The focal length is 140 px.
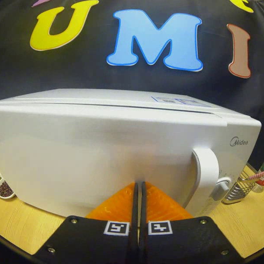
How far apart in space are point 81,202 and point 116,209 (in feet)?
0.319

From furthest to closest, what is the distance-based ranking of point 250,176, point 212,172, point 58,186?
1. point 250,176
2. point 58,186
3. point 212,172

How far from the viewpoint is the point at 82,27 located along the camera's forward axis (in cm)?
36.9

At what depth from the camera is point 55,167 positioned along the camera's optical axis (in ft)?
0.449

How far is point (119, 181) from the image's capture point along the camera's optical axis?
0.140 meters

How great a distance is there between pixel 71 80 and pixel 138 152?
45.3 centimetres

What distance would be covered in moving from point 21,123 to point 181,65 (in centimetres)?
48.6

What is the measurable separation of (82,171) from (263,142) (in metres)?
0.738

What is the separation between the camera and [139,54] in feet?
1.369

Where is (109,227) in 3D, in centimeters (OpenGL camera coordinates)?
(-1.4, -6.4, -6.6)

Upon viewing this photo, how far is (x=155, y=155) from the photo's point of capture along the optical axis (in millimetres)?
127

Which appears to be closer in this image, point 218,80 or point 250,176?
point 250,176

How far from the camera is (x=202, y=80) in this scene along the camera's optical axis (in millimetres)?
434

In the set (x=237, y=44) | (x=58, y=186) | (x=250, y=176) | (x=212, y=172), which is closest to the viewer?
(x=212, y=172)

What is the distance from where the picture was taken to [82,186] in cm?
14.6

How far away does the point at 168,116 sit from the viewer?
11.6 cm

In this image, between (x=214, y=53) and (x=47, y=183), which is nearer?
(x=47, y=183)

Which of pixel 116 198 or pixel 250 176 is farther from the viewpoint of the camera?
pixel 250 176

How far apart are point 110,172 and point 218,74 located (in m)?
0.527

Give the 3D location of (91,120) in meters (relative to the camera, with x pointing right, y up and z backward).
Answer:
(-0.034, 0.011, -0.114)

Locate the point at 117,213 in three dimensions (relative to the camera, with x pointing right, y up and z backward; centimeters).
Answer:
(-1.1, -6.8, -8.9)

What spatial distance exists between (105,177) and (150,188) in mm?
47
